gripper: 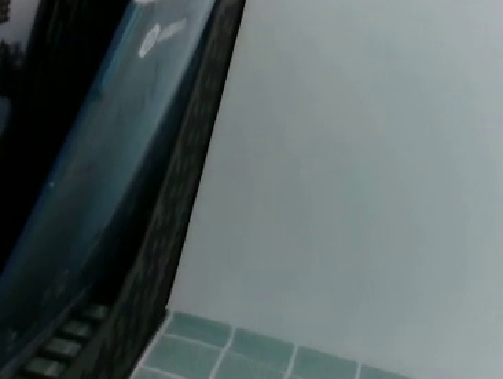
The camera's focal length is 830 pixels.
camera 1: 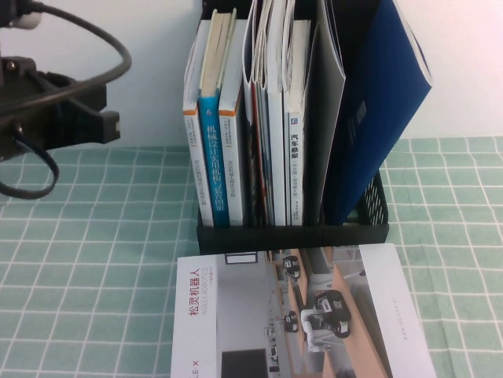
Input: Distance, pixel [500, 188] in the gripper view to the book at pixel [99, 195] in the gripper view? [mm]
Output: 262
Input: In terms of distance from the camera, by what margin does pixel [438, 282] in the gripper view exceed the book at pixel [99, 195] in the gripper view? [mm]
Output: 157
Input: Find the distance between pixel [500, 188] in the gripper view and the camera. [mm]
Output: 523
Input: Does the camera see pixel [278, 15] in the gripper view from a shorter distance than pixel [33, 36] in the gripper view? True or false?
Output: False
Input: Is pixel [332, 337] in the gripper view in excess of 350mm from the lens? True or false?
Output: True
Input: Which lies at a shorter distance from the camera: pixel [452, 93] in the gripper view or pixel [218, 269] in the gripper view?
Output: pixel [452, 93] in the gripper view
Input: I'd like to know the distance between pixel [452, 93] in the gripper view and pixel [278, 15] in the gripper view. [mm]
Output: 118
